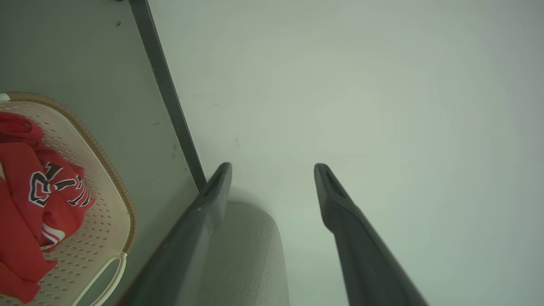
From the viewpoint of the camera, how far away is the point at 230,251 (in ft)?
1.93

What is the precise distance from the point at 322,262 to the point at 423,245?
0.41 m

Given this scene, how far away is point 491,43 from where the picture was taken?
0.39 m

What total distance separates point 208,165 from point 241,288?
39.5 cm

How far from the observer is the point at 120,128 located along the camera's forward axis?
0.48 metres

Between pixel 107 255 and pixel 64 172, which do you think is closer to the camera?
pixel 64 172

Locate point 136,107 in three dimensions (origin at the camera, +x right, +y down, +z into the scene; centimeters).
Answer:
(-35.1, -10.3, 52.2)

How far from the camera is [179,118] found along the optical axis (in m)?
0.64

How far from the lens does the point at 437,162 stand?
0.55m

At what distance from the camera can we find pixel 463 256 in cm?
70.7

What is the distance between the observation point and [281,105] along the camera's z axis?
0.56 metres

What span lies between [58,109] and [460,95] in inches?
28.85

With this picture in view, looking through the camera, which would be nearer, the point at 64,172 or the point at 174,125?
the point at 64,172

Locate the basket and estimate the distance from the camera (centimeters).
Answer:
(114, 221), 36.0 centimeters

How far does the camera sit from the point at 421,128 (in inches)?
20.32

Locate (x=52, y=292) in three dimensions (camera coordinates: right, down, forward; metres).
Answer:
(-0.330, 0.218, 0.281)

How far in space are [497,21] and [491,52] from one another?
0.06 metres

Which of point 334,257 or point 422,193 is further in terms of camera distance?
point 334,257
